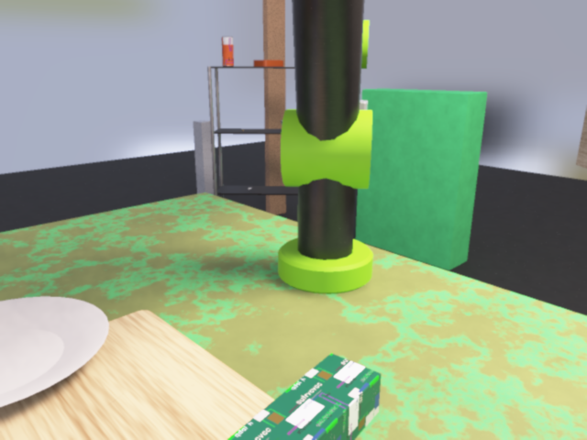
Question: How far back from the lens is the point at column 325, row 158, in m? Digits only.
Answer: 0.53

Question: Does the point at column 376, row 242 lie beyond 5 m of the camera? (Y/N)
Answer: N

Question: Depth reading at the point at column 389, row 217, in m? Digits only.
Answer: 2.37

